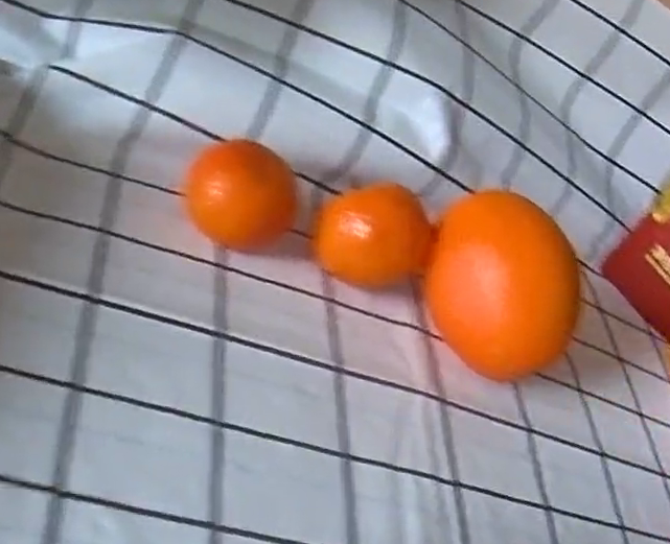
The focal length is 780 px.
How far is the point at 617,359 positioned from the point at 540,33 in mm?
191

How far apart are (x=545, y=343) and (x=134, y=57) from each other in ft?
0.69

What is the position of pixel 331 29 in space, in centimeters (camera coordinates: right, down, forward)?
(0.2, -11.7, 36.4)

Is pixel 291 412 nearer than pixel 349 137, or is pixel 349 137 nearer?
pixel 291 412

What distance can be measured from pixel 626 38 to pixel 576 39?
0.03 metres

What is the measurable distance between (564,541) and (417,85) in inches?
8.68

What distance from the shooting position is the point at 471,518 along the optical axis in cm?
27.5

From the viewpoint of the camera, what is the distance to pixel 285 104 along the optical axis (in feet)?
1.16

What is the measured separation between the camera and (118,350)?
251 mm

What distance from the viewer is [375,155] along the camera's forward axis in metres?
0.37

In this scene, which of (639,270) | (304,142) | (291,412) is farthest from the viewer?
(639,270)

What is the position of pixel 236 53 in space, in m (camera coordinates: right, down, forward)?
(-0.042, -0.102, 0.349)

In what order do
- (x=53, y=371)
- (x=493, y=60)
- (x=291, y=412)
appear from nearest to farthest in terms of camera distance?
(x=53, y=371) → (x=291, y=412) → (x=493, y=60)

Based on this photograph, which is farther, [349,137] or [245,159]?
[349,137]

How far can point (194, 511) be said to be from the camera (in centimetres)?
22.0

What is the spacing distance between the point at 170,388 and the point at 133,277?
0.167 feet

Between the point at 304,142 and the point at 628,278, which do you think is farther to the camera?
the point at 628,278

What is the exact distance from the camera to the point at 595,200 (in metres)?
0.47

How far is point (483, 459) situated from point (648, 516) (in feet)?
0.34

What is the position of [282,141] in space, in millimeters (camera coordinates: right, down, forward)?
(-22, -60, 355)

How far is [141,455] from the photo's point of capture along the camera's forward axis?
0.739ft

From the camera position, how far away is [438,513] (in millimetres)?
269

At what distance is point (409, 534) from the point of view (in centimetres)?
25.5
